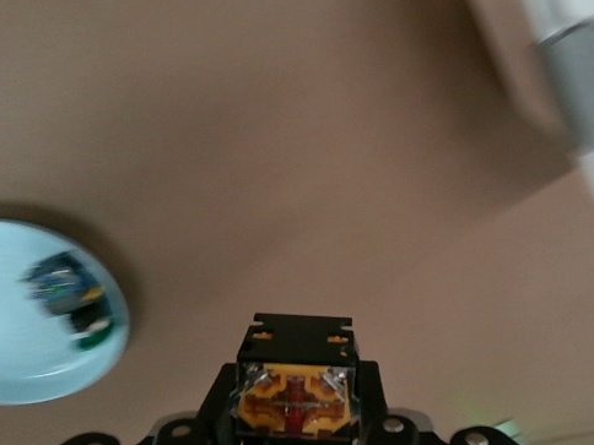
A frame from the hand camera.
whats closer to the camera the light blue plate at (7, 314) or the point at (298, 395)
The point at (298, 395).

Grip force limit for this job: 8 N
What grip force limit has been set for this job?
The grip force limit is 8 N.

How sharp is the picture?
Rather blurry and soft

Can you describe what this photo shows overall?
A plain brownish surface fills most of the view, with a pale blue round dish holding a small dark, multicoloured item at the left edge. Part of a black gripper with an orange and clear section is at the bottom, and a grey and white object is partly visible at the top right.

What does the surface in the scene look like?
It is a plain, smooth-looking, brownish surface.

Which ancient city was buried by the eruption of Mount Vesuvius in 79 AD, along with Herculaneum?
Pompeii was buried by the eruption along with Herculaneum.

